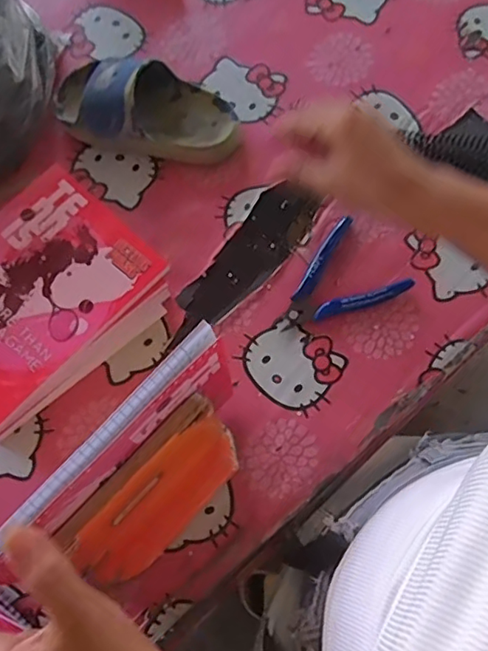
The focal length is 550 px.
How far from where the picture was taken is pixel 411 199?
1.292ft

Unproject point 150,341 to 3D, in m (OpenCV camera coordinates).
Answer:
(-0.083, 0.016, 0.489)

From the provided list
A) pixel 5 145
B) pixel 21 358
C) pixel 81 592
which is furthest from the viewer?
pixel 5 145

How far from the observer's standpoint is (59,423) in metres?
0.464

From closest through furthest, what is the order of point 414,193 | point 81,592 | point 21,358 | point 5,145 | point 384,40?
point 81,592 → point 414,193 → point 21,358 → point 5,145 → point 384,40

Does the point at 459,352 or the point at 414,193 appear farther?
the point at 459,352

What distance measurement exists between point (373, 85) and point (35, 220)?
1.165ft

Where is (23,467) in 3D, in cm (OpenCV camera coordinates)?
(-18.5, 12.0, 45.1)

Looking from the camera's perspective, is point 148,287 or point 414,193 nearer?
point 414,193

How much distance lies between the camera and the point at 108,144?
559mm

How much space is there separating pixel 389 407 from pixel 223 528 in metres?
0.172

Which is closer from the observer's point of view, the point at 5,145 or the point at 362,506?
the point at 362,506

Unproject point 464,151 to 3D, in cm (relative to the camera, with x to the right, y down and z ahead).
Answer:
(20.4, -15.9, 52.5)

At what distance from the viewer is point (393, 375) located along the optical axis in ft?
1.535

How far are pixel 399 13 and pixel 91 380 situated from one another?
1.608 feet

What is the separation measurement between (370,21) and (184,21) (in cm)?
19.5

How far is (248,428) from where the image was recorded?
45.5cm

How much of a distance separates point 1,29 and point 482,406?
49.09 inches

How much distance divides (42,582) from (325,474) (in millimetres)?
253

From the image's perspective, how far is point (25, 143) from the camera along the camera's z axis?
1.806 feet

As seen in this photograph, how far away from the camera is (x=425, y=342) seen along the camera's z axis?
47.8cm

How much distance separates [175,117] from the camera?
21.85 inches

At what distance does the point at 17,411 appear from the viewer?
0.435 m
